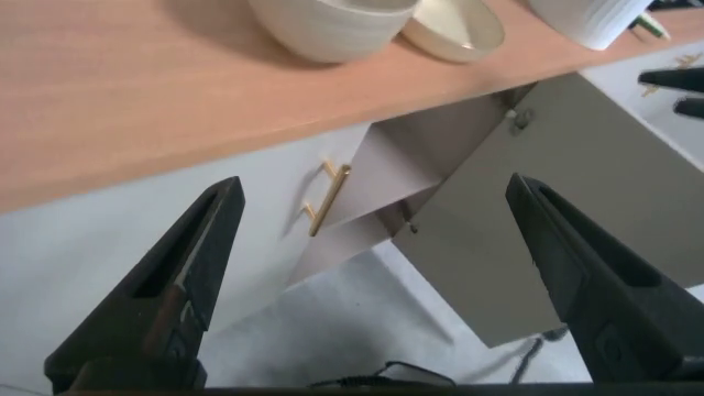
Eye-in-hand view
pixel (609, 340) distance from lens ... 78 millimeters.
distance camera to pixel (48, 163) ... 173 millimeters.
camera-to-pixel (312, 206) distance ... 454 millimeters.
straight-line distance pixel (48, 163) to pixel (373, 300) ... 945 millimeters.
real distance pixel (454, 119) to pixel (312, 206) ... 414 millimeters.
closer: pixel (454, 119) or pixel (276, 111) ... Pixel (276, 111).
